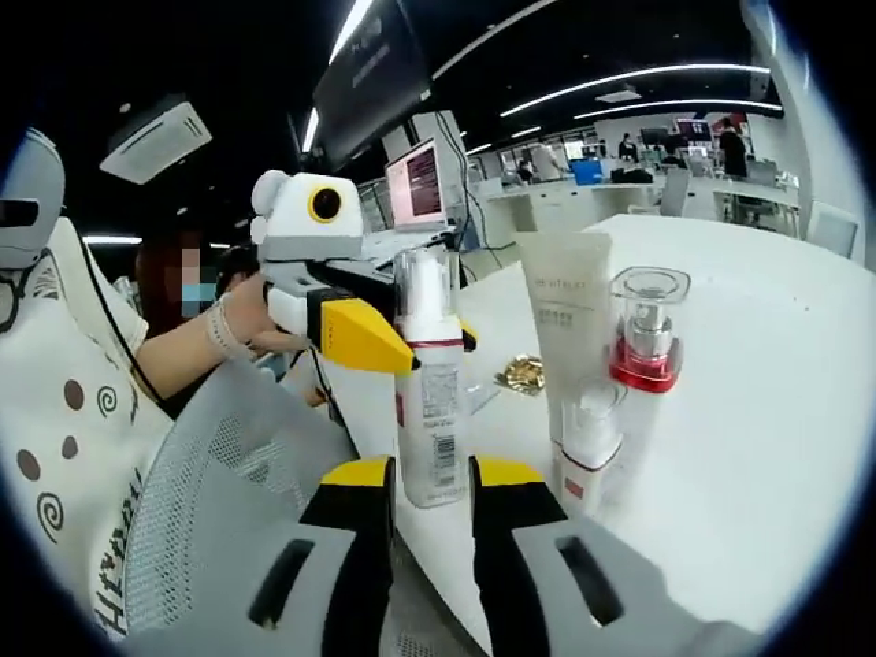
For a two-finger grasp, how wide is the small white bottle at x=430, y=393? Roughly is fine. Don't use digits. three centimetres
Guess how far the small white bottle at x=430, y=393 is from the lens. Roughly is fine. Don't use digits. twelve centimetres
